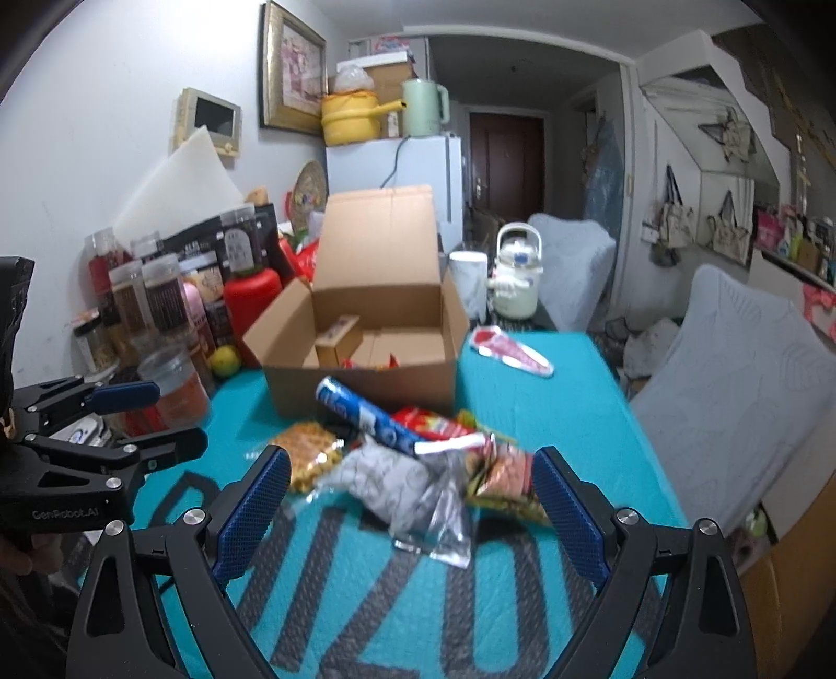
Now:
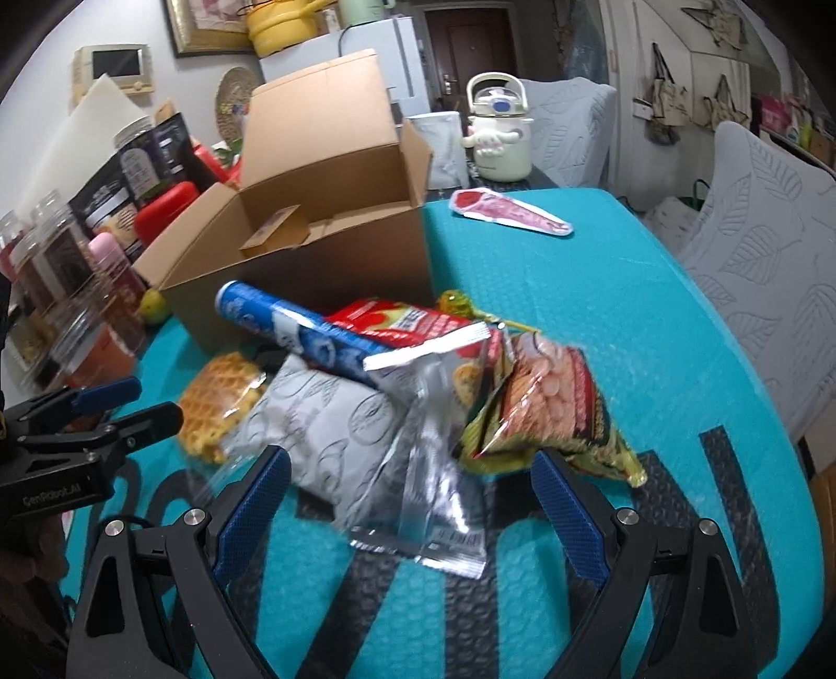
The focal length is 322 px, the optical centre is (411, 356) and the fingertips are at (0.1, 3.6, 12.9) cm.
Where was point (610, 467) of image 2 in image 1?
[542, 517]
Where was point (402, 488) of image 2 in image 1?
[433, 512]
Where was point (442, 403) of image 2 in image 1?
[458, 472]
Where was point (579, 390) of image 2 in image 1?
[527, 474]
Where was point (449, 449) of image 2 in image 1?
[460, 493]
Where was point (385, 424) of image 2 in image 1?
[424, 480]
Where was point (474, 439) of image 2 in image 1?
[472, 489]
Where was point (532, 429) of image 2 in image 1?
[500, 489]
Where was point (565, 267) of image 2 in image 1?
[541, 400]
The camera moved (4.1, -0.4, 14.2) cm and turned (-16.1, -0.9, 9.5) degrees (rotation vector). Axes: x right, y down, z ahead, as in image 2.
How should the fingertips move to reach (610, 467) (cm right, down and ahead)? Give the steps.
Same point in image 1: (542, 517)
Lens distortion: too large to triangulate
Depth: about 12.7 cm
Right of the camera: about 9.6 cm
Down from the camera: about 5.3 cm
From the fingertips = (right, down, depth) - fingertips = (9.6, 5.3, 12.7) - (0.1, 3.6, 12.9) = (9.5, 1.7, -0.2) cm
Is that point where the fingertips would close? no
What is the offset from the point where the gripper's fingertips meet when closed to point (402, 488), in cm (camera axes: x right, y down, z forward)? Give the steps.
Same point in image 1: (433, 512)
Lens distortion: too large to triangulate
Depth: about 12.7 cm
Right of the camera: about -0.4 cm
Down from the camera: about 5.5 cm
From the fingertips = (right, down, depth) - fingertips = (-0.4, 5.5, 12.7) - (0.1, 3.6, 12.9) = (-0.5, 1.9, -0.2) cm
Is that point where the fingertips would close? maybe
